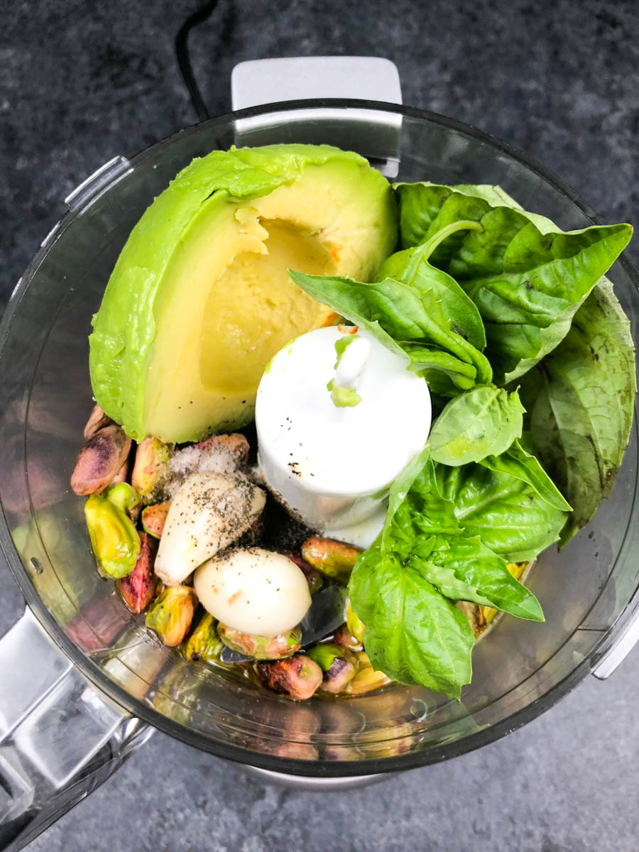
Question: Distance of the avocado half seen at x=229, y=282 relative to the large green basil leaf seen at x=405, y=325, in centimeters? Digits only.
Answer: 5.1

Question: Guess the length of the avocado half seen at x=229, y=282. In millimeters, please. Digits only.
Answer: 90

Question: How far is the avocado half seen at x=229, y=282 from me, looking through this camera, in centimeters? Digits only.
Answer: 33.8

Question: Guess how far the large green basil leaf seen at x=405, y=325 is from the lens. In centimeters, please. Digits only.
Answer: 31.6

